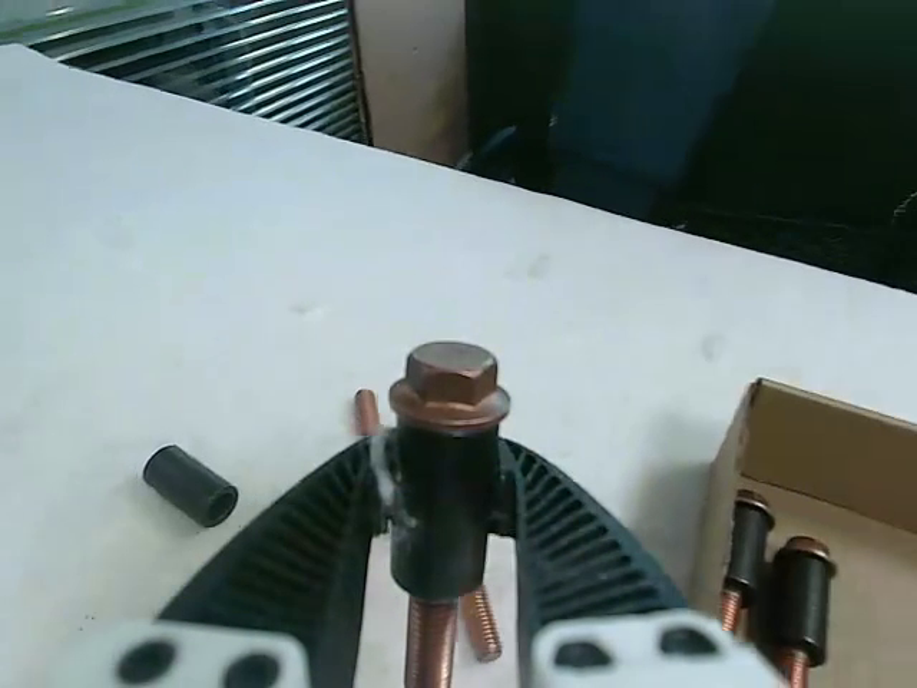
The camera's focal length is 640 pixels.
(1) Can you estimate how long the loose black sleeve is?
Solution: 38 mm
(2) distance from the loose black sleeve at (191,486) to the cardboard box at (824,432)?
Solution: 235 mm
